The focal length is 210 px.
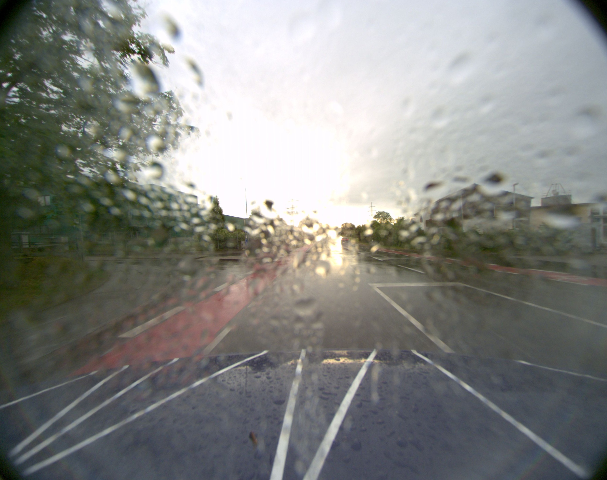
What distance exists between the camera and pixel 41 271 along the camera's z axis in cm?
766

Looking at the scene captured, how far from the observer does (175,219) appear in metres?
26.7

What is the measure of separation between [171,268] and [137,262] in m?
4.85

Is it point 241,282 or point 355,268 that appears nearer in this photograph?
point 241,282

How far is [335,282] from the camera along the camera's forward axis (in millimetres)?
7993

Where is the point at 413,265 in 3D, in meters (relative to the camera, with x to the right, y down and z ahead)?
(13.59, 2.88, 26.56)

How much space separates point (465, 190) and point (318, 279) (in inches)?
1200

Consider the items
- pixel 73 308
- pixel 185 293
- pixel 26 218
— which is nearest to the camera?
pixel 73 308

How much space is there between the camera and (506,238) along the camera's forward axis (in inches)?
764

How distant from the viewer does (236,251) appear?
2729 centimetres

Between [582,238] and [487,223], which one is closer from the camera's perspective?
[582,238]

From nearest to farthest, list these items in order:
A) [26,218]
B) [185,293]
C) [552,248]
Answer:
[185,293] → [552,248] → [26,218]

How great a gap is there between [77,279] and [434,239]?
27451mm

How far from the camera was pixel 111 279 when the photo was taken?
8.66 meters

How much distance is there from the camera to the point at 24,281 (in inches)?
270

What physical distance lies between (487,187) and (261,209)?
1310 inches

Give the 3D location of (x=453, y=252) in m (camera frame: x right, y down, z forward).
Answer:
(15.02, 0.99, 21.49)

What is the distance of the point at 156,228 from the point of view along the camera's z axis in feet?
105

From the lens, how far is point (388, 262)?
1332 inches

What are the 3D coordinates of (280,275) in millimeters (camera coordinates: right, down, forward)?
(-1114, 1549, 9830)

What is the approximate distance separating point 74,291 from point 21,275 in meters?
2.61

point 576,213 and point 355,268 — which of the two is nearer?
point 355,268

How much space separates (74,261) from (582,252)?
34265mm
